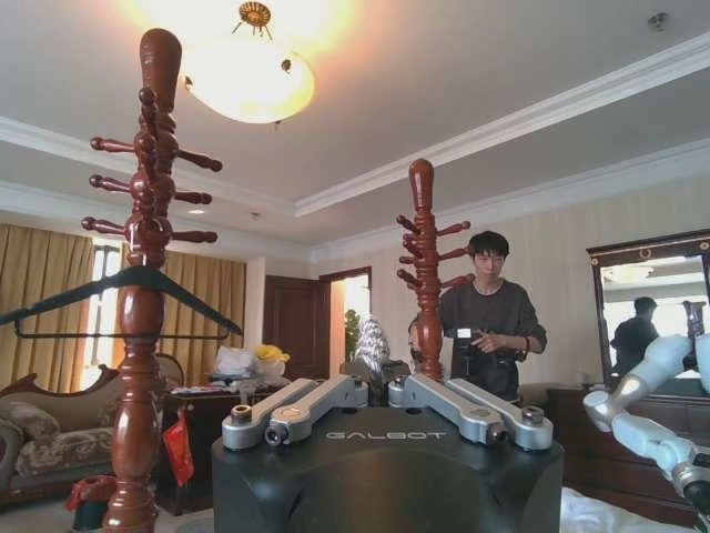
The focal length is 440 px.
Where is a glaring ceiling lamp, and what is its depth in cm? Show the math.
Location: (250, 72)
Edge pixels: (220, 39), (283, 118)
Apparent size = √((283 - 220)² + (118 - 39)²) = 101 px
Real size ≈ 44.5 cm
Depth = focal length × real size / apparent size = 440 × 44.5 / 101 = 193.9 cm
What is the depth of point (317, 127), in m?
3.004
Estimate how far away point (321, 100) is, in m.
2.682
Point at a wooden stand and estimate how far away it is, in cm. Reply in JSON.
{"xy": [139, 334], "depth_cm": 81.3}
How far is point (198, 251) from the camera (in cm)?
521.7
